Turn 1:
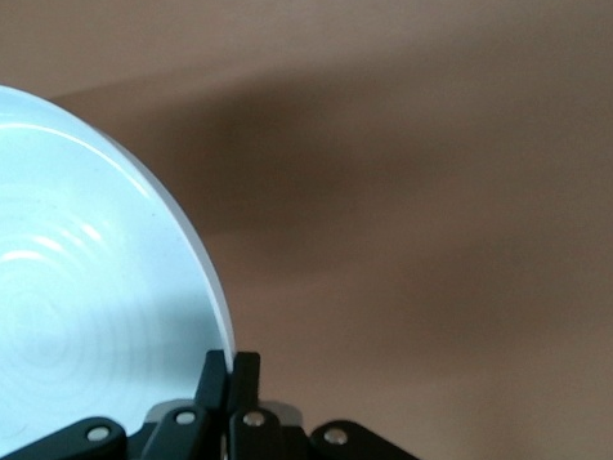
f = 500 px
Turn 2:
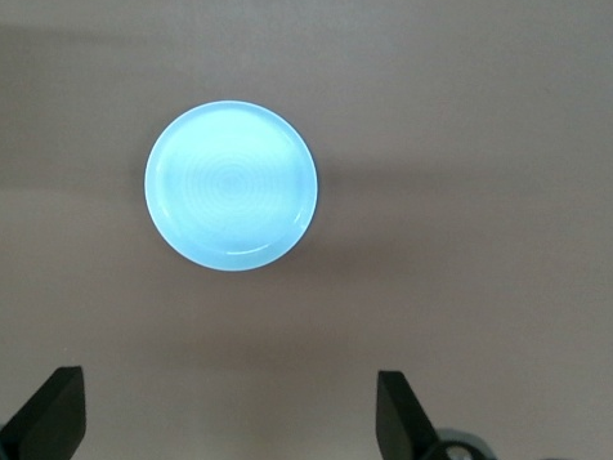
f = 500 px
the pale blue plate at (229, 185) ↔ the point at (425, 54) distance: 247 mm
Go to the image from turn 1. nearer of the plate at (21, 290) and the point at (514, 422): the plate at (21, 290)
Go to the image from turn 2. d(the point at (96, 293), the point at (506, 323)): 482 mm
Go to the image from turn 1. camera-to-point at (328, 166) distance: 488 mm
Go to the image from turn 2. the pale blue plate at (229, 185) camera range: 544 mm
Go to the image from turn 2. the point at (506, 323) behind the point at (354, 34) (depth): 98 mm
